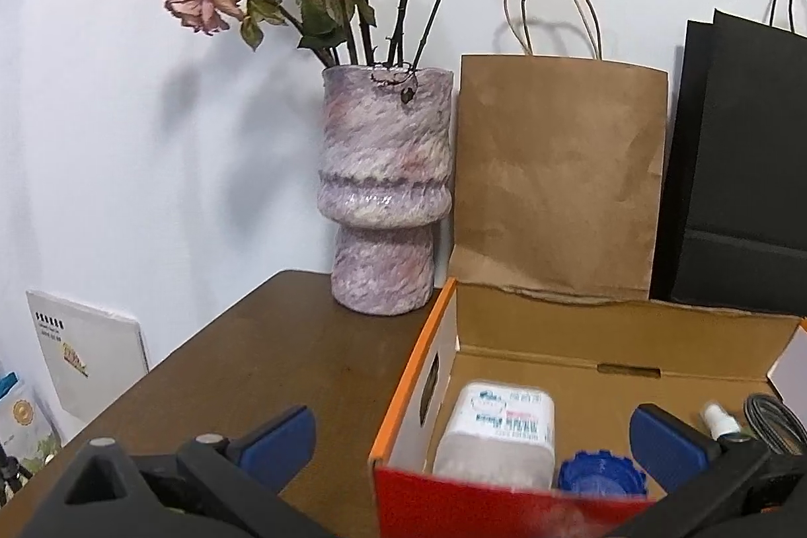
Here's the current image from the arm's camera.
To sit in the horizontal centre of the image, should the brown paper bag near [559, 139] move right or left?
Answer:
left
Looking at the picture, is the cardboard box near [603, 360] down or up from the purple vase? Just say which.
Answer:
down
i want the cardboard box near [603, 360] where the white bottle near [500, 429] is. how far left/right, up/down and forward/back in camera terms? No need to be exact.
Answer:
left 10 cm, down 2 cm, back 15 cm
I need the purple vase at the cardboard box near [603, 360]. Do I move it left or right in the picture?
Answer:
right
